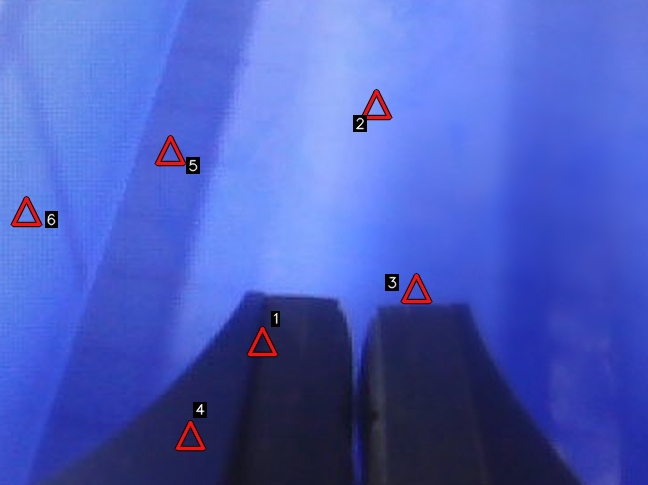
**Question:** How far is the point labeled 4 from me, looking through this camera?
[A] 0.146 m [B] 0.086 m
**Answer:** B

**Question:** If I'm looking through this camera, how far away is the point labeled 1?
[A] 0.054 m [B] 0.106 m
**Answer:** B

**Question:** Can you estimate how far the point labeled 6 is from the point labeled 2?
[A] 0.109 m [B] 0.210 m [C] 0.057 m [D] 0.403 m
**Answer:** B

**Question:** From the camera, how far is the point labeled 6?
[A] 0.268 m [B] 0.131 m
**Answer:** A

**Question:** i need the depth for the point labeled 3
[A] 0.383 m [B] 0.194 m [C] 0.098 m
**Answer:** A

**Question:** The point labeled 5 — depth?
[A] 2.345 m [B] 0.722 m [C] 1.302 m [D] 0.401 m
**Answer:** D

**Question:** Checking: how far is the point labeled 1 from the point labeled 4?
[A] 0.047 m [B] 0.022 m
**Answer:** B

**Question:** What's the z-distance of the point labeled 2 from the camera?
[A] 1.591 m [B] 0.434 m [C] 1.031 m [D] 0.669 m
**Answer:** B

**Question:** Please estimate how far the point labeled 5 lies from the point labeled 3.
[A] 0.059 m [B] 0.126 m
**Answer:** B

